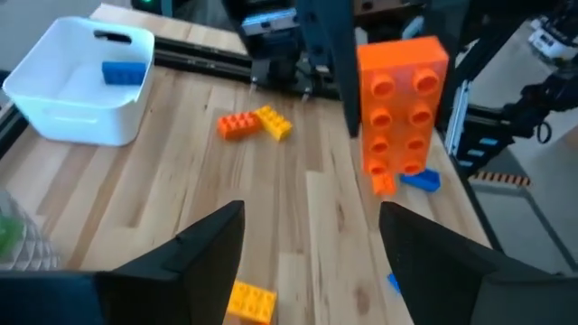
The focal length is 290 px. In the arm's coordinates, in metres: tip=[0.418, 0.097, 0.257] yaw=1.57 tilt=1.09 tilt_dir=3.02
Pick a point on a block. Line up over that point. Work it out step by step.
Block: pixel (403, 103)
Going straight down, the gripper lands: below the picture
Offset right in the picture ≈ 0.036 m
Offset up in the picture ≈ 0.050 m
Picture right, in the arm's axes = (cos(yaw), sin(yaw)) = (cos(1.57), sin(1.57)) = (0.001, 1.000)
Picture up, in the arm's axes = (-sin(yaw), cos(yaw)) = (-1.000, 0.001)
Move = offset right × picture right + offset up × picture up = 0.036 × (0.001, 1.000) + 0.050 × (-1.000, 0.001) = (-0.050, 0.036) m
New position = tip + move = (0.418, 0.097) + (-0.050, 0.036) = (0.368, 0.133) m
Distance to move = √((-0.050)² + 0.036²) = 0.062 m
Lined up to begin with (within 0.02 m)? 0.062 ≥ 0.02, so no
